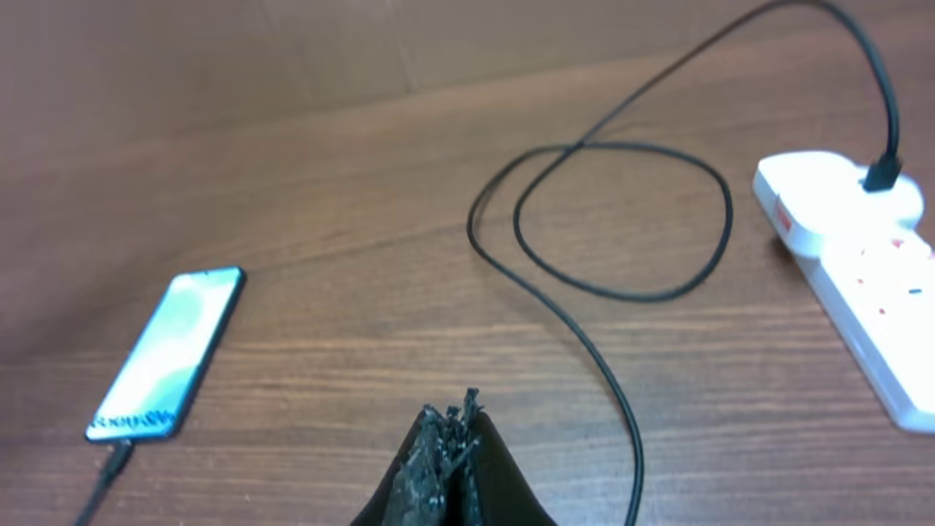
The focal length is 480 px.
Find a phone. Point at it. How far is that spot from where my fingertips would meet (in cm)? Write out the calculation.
Where the fingertips would meet: at (462, 434), depth ≈ 9.5 cm
Phone: at (151, 395), depth ≈ 35.9 cm
Ahead = object depth − fingertip depth = 35.9 − 9.5 = 26.4 cm
Right of the fingertips ≈ -23.8 cm
Down from the fingertips ≈ 6.8 cm
Total distance = √(ahead² + right² + down²) = √(26.4² + (-23.8)² + 6.8²) = 36.2 cm
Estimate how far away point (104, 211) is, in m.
0.586
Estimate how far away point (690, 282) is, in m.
0.336
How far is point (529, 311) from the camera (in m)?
0.351
